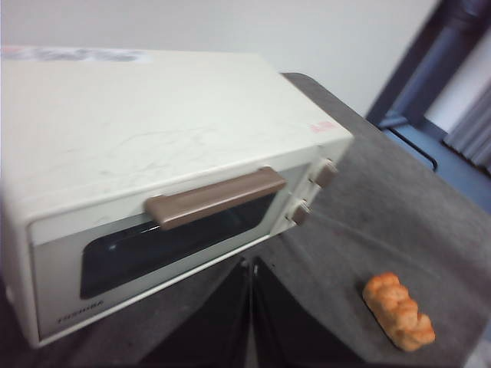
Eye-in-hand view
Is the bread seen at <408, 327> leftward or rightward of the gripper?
Right!
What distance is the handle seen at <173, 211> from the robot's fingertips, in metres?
I estimate 0.148 metres.
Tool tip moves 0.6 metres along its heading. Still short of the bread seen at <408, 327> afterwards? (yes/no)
no
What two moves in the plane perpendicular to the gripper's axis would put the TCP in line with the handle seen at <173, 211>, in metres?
Move the gripper 0.059 metres left and 0.038 metres down.
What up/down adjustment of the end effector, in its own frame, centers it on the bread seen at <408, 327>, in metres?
In gripper coordinates, the vertical correction needed to align with the bread seen at <408, 327> is 0.263 metres down.
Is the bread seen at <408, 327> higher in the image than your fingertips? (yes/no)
No.
